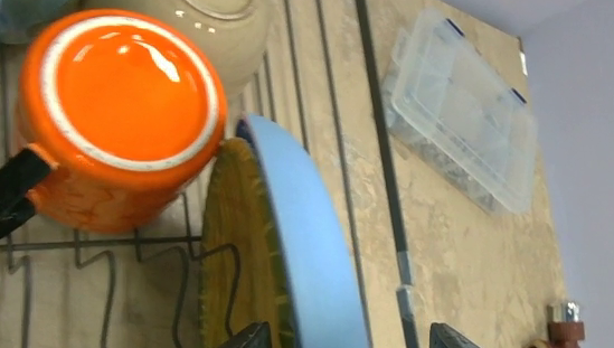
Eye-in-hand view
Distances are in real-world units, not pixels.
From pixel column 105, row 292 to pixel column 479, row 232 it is thirty-seven centimetres.
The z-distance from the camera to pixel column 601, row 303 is fifty-five centimetres.
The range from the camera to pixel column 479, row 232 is fifty centimetres.
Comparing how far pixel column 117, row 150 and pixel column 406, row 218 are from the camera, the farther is pixel column 406, row 218.
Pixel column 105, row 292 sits twenty-nine centimetres from the camera.
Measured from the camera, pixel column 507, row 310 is fifty centimetres away.
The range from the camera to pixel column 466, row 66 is fifty-one centimetres.
